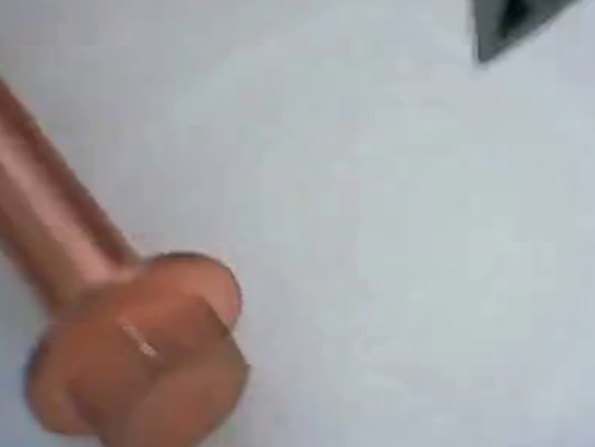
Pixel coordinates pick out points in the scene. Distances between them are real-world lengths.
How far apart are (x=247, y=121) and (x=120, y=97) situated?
0.032m

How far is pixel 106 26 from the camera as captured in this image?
0.159 m

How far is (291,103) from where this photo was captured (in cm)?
16.9

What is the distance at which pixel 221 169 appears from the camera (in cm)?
17.4

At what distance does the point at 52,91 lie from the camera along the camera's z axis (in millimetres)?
164

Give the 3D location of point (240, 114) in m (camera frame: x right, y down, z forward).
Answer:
(-0.014, -0.027, 0.170)

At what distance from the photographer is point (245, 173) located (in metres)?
0.175

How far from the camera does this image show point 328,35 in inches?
6.38

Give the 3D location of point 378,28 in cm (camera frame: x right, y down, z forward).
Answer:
(1.9, -4.5, 16.1)

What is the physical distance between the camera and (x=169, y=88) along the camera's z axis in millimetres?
166

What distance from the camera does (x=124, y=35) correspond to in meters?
0.160

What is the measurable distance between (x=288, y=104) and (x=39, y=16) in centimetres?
6.3

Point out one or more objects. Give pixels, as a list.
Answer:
- copper bolt [39, 238]
